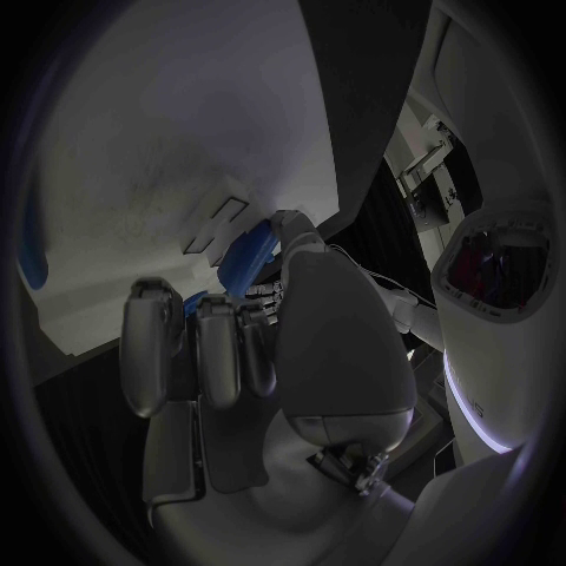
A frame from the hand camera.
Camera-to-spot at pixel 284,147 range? Roughly 0.09 m.
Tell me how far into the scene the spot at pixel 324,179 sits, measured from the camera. Roughly 0.15 m.
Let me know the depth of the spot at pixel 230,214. Roughly 0.10 m.
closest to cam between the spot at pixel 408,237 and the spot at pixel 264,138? The spot at pixel 264,138.
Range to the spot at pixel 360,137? Roughly 0.11 m.
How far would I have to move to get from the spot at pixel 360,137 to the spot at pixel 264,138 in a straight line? Roughly 0.10 m.
